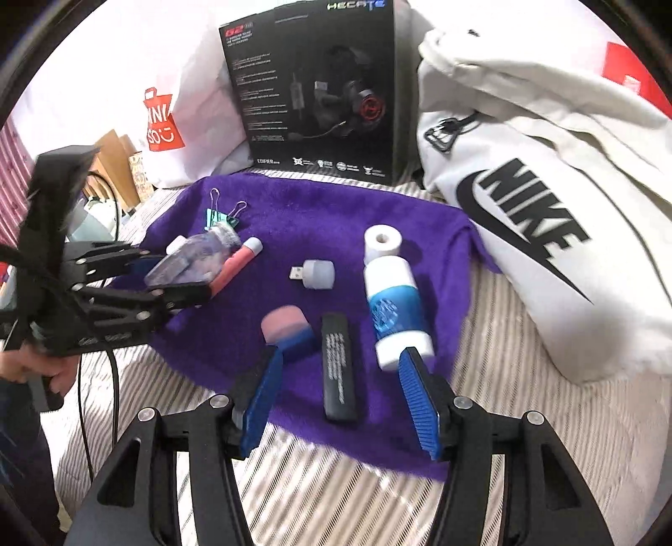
In this photo, of the pink-and-blue eraser at (288, 330) and the black headset box at (319, 93), the more distant one is the black headset box.
From the viewpoint of this photo, the black stick at (338, 370) is 16.4 centimetres away.
The camera depth at the pink tube at (237, 263) is 22.7 centimetres.
In camera coordinates, the bottle at (189, 265) has a depth of 17.1 centimetres.
The grey USB light at (315, 273) has a depth from the camera of 19.9 centimetres.
The blue-and-white tube at (397, 315) lies at roughly 15.7 centimetres from the camera.
Looking through the camera, the white roll at (380, 244) is about 19.8 centimetres away.
